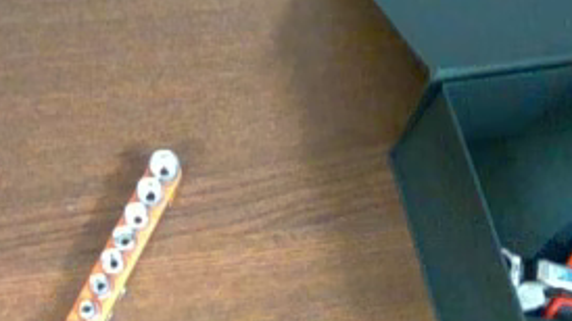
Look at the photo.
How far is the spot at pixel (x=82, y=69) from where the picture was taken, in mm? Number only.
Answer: 385
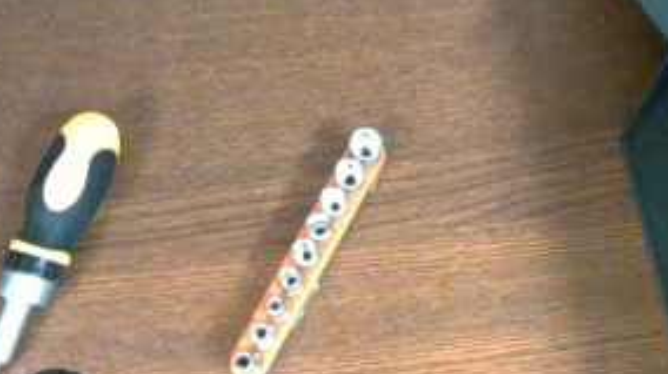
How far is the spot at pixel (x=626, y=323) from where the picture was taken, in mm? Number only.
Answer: 330
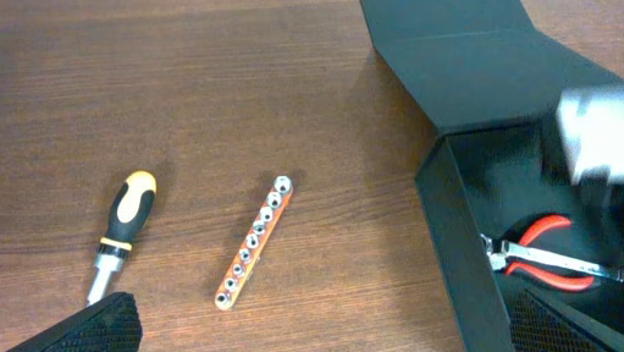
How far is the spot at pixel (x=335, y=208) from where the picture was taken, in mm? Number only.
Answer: 363
